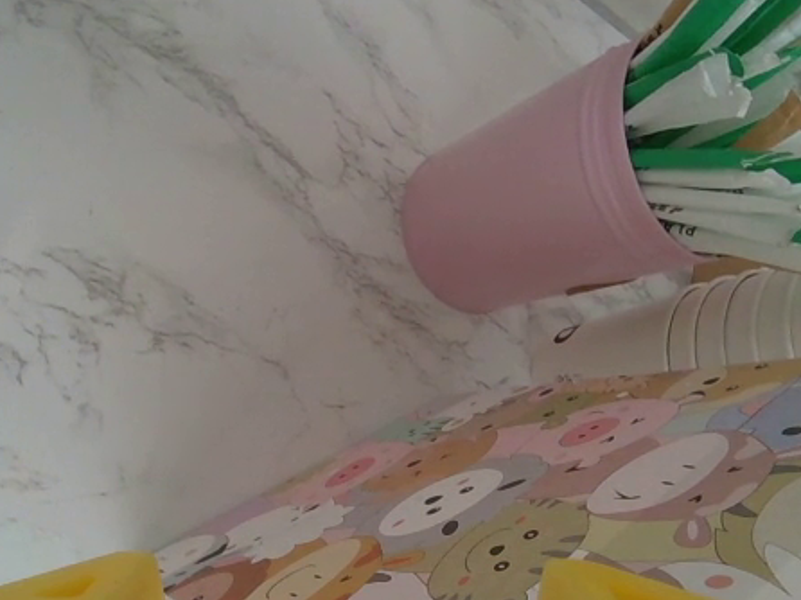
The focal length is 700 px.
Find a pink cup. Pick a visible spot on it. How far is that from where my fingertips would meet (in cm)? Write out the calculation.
Where the fingertips would meet: pixel (352, 594), depth: about 9.5 cm
Pink cup: pixel (530, 211), depth: about 34.3 cm
Forward = object depth - fingertip depth = 34.3 - 9.5 = 24.8 cm
Right of the fingertips: about 9.0 cm
Down from the fingertips: about -11.0 cm
Distance = sqrt(forward^2 + right^2 + down^2) = sqrt(24.8^2 + 9.0^2 + (-11.0)^2) = 28.6 cm
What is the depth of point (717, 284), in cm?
36.3
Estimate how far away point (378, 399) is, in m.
0.403
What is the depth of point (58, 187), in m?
0.324
